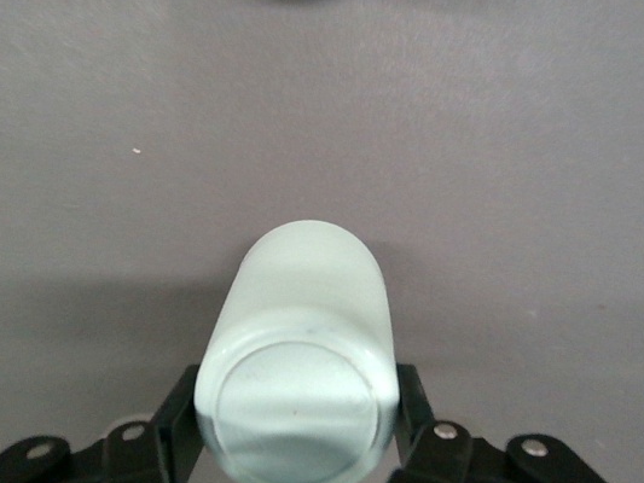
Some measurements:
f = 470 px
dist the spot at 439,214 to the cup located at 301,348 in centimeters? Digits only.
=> 14.4
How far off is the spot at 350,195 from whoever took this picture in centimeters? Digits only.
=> 24.3
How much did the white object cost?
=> The photo can't show what it cost, so I can't tell.
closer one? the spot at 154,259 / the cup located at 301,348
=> cup located at 301,348
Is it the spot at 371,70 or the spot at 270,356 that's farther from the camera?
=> spot at 371,70
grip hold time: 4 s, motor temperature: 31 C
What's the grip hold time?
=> The grip hold time is 4 s.
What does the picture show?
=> It shows a white, rounded cylindrical object between black gripper fingers against a plain grey surface.
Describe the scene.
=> A smooth white cylindrical object with a round, rimmed end is between two black gripper fingers at the bottom of the view. Behind it is a plain grey surface with a few tiny specks and some soft shadows. Silver-coloured fasteners are visible on the black parts.
